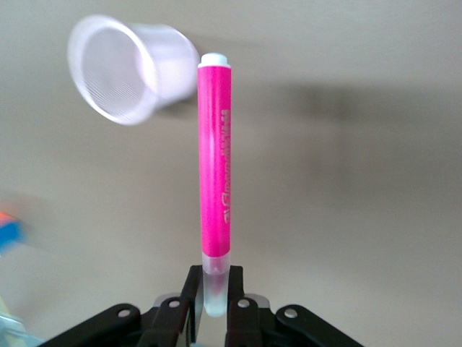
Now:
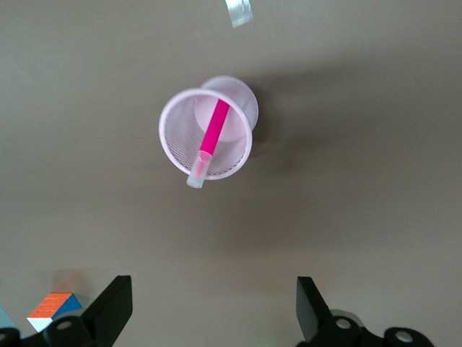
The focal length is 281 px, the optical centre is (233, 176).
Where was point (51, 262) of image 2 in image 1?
[2, 182]
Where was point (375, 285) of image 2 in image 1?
[288, 288]
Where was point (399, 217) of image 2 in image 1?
[320, 223]
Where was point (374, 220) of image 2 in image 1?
[295, 220]
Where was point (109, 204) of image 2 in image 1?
[57, 138]
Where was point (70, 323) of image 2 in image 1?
on the gripper
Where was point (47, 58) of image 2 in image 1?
out of view
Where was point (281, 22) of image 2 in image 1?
out of view
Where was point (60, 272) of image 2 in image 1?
[9, 195]
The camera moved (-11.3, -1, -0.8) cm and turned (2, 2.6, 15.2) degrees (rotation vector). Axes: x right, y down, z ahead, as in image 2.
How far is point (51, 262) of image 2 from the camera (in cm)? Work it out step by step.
Same point in image 1: (2, 182)
Lens distortion: small
With the camera's turn undone = (2, 182) rotated by (-2, -2.6, -15.2) degrees = (-10, 257)
Parallax in x = -10 - 51 = -61 px
Pixels from centre = -10 - 233 = -243 px
Depth = (focal length * move right - pixels from centre * move ahead) / parallax = (281 * (-11.3) - (-243) * (-0.8)) / (-61) = (-3175.3 - 194.4) / (-61) = -3369.7 / (-61) = 55.2 cm
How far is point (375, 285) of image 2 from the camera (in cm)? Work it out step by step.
Same point in image 1: (288, 288)
Lens distortion: small
With the camera's turn undone = (288, 288) rotated by (-2, -2.6, -15.2) degrees = (304, 281)
Parallax in x = 304 - 375 = -71 px
Pixels from centre = 304 - 233 = 71 px
Depth = (focal length * move right - pixels from centre * move ahead) / parallax = (281 * (-11.3) - 71 * (-0.8)) / (-71) = (-3175.3 - (-56.8)) / (-71) = -3118.5 / (-71) = 43.9 cm
